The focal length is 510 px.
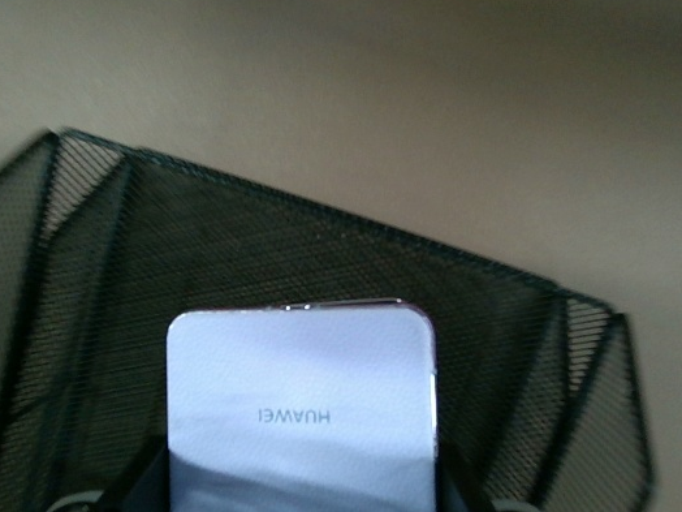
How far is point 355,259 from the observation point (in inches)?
10.65

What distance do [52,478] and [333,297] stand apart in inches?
7.70

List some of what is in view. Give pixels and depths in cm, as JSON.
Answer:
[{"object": "phone", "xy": [301, 427], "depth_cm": 13.9}]

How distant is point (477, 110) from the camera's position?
26.7cm

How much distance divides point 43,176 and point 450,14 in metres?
0.208

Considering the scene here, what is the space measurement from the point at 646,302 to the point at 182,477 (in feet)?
0.834

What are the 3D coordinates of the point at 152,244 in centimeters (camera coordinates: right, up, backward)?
(-10.2, 0.6, -27.3)

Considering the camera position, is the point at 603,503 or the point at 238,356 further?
the point at 603,503

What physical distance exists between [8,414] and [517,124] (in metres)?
0.282

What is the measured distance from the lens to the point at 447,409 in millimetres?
280

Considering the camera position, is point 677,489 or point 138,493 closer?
point 138,493

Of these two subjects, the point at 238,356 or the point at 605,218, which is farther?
the point at 605,218

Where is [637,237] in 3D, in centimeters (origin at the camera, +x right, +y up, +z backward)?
(16.0, 1.0, -27.1)

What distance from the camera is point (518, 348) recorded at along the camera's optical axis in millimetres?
275

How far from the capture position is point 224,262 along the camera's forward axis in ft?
0.895

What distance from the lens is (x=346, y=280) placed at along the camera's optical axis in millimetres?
272

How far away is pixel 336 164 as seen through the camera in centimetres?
27.1

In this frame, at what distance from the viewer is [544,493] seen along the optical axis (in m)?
0.224
